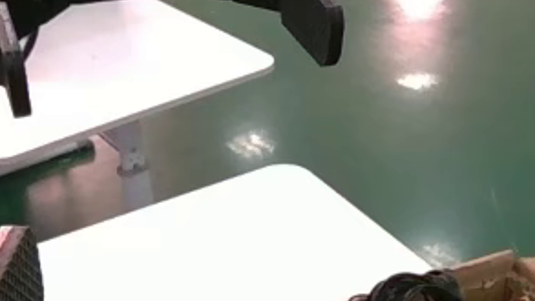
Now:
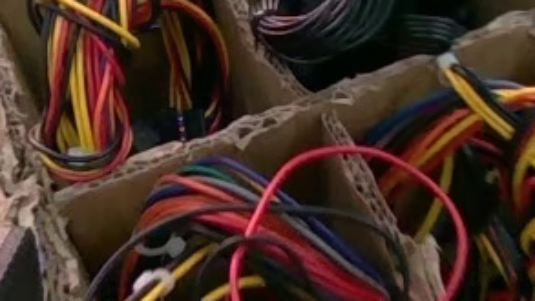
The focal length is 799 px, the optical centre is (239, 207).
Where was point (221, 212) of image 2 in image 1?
out of view
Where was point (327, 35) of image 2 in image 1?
out of view
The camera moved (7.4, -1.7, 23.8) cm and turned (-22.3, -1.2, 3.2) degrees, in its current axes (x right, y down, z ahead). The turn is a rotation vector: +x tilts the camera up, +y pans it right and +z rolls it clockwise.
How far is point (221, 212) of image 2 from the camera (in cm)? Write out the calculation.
Same point in image 1: out of view, so can't triangulate
Depth ≈ 19.0 cm
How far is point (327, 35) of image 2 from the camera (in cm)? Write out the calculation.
Same point in image 1: out of view, so can't triangulate
Depth ≈ 22.5 cm
